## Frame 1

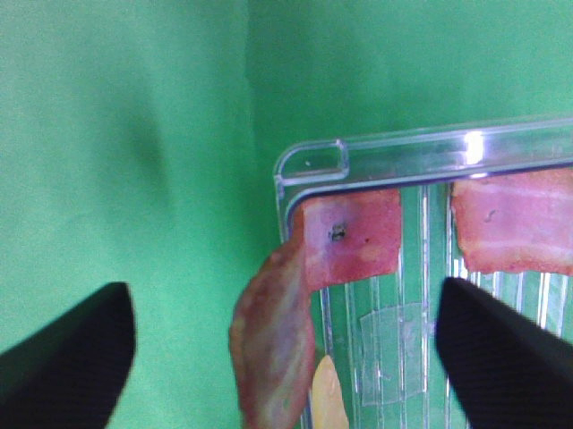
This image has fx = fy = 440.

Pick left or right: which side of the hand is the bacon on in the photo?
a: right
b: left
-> a: right
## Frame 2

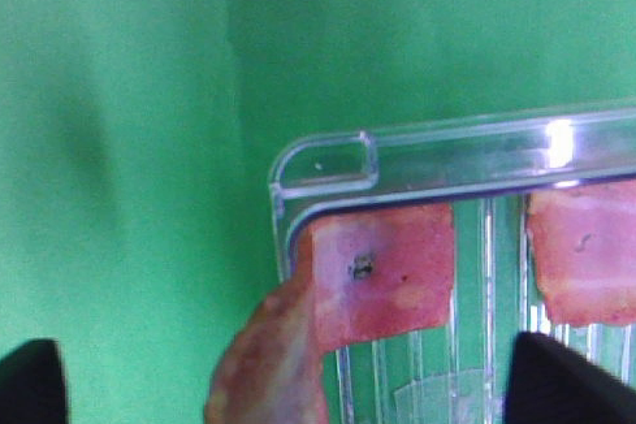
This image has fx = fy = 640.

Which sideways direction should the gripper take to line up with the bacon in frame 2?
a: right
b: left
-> a: right
